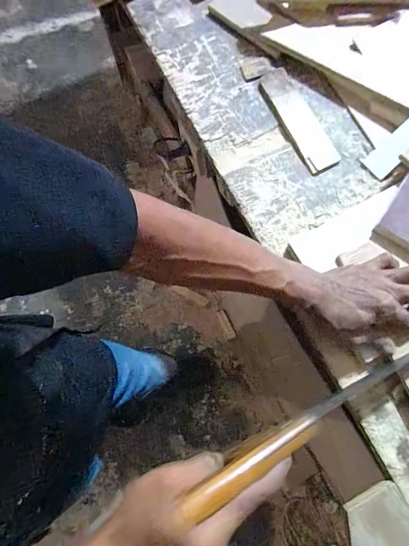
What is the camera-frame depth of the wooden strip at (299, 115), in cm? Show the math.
Edge pixels: (267, 74), (328, 170)
Actual size parallel to the image plane: about 16.2 cm
Size in pixels = sqrt((328 - 267)^2 + (170 - 74)^2) = 114 px
Focal length: about 340 px
Depth = focal length * actual size / size in pixels = 340 * 16.2 / 114 = 48.3 cm
